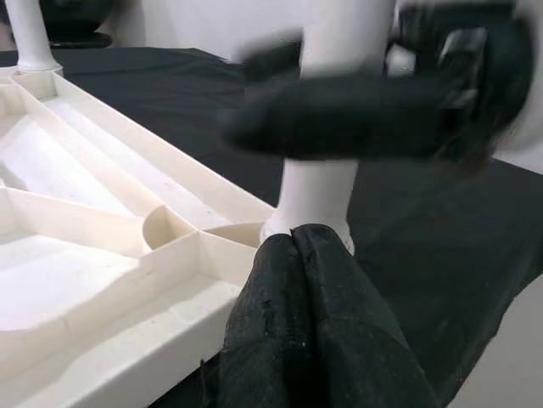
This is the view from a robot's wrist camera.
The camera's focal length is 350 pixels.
What's the camera's distance to point [291, 196] (inches)? Tell me briefly. Answer: 6.8 inches.
Which has more distance from the camera: point [293, 303] or point [47, 393]? Answer in a sentence. Answer: I'd go with point [47, 393].
Camera-wise, point [503, 286] or point [271, 213], which is closer? Answer in a sentence. Answer: Point [271, 213] is nearer the lens.
Along the viewing direction, how far away is point [148, 248] (inches)? Answer in a sentence. Answer: That's 7.1 inches.
Please report the distance between the lens and point [205, 279]. Measure in inches. Tell me briefly. Answer: 7.4 inches from the camera.
